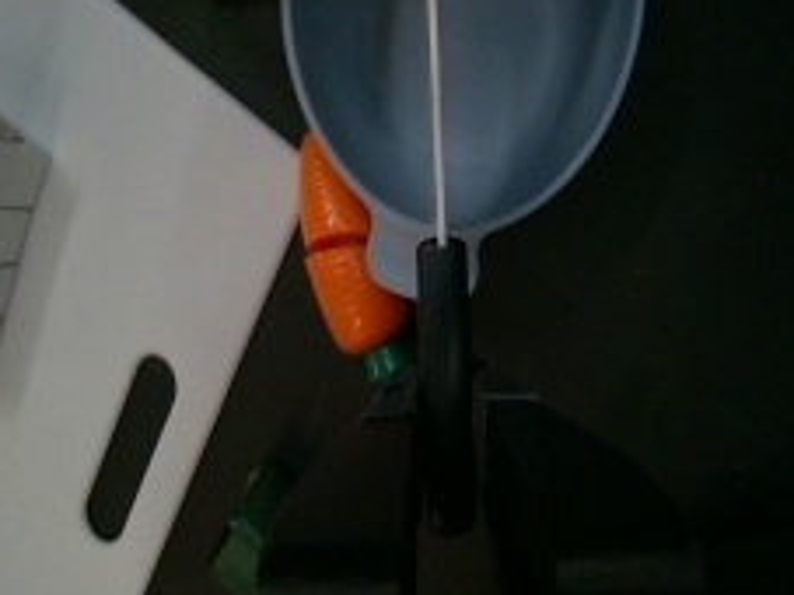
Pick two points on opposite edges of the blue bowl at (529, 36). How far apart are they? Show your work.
True size ~ 10.9 cm
Edges: (295, 87), (624, 87)
Apparent size = 624 - 295 = 329 px
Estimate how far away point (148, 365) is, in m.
0.261
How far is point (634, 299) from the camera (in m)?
0.233
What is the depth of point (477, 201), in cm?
21.1
